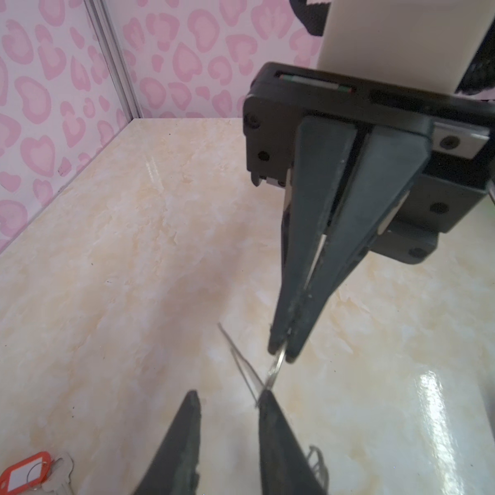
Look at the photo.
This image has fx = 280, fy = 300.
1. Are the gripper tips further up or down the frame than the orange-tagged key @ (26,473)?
up
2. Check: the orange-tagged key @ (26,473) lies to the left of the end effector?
yep
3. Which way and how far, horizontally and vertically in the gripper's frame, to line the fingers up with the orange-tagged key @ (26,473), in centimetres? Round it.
17 centimetres left and 18 centimetres down
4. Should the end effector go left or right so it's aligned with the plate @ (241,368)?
right
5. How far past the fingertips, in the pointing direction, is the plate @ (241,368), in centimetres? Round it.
14 centimetres
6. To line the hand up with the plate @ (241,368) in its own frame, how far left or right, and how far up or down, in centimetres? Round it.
2 centimetres right and 14 centimetres down
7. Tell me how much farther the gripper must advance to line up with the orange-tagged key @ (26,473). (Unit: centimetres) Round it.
7 centimetres
